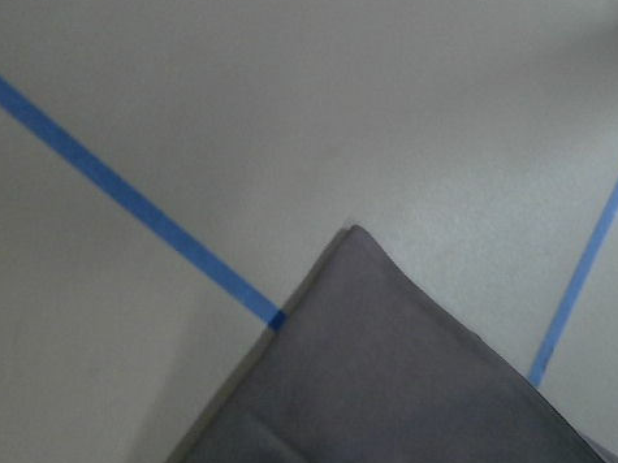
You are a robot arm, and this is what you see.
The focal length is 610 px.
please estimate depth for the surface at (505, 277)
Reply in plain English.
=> Around 34.2 centimeters.
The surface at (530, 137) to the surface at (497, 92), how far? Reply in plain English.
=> About 3.4 centimeters, straight-line.
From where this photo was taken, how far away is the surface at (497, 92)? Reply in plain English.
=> The depth is 37.1 centimeters.
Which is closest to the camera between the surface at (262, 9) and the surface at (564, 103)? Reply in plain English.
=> The surface at (262, 9) sits closer.
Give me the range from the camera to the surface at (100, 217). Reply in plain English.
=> The surface at (100, 217) sits about 26.7 centimeters away.
